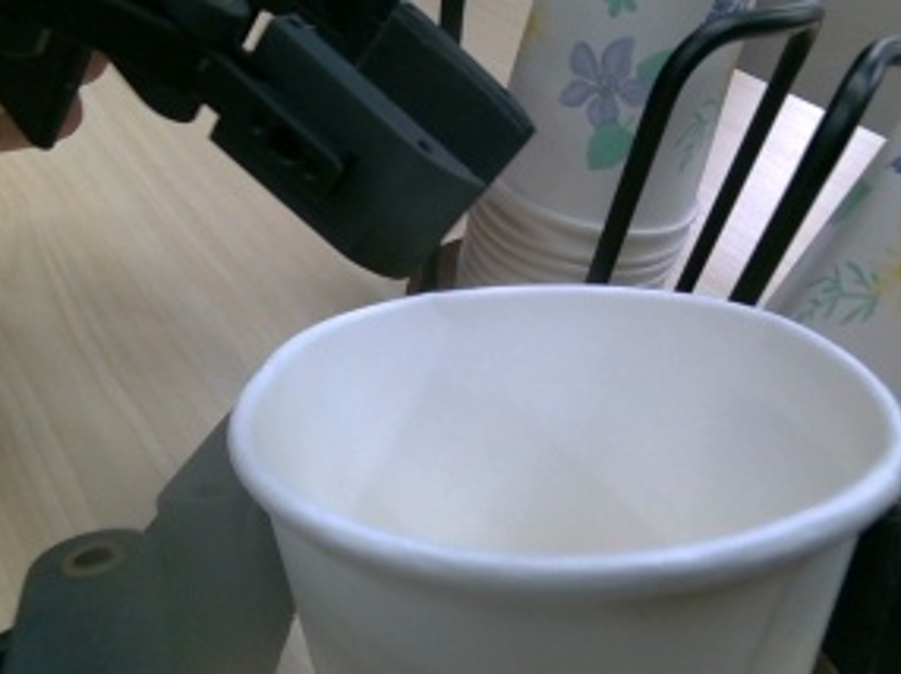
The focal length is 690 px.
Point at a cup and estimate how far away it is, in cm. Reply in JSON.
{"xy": [568, 474], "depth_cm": 11.1}
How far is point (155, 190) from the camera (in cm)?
29.8
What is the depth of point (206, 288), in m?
0.256
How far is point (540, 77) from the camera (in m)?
0.184
